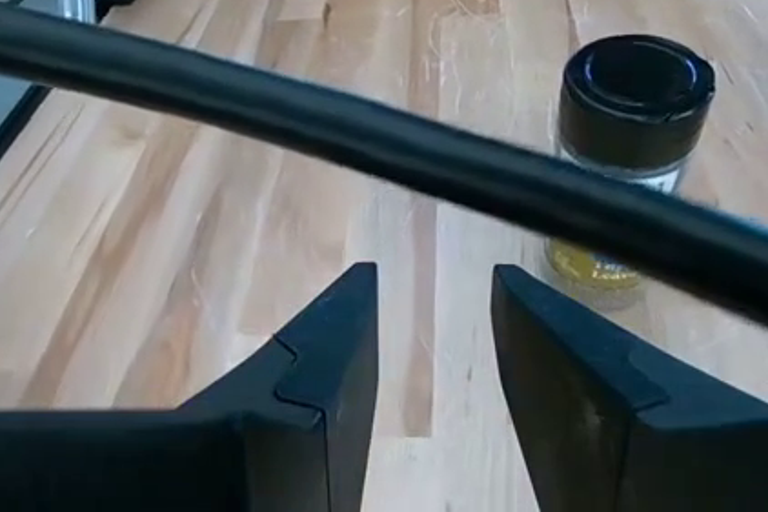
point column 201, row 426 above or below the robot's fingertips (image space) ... Below
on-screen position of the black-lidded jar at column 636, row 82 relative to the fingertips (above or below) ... Above
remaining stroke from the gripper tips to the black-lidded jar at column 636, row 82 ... 0.08 m
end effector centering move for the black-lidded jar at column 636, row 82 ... Right by 0.07 m, then up by 0.02 m
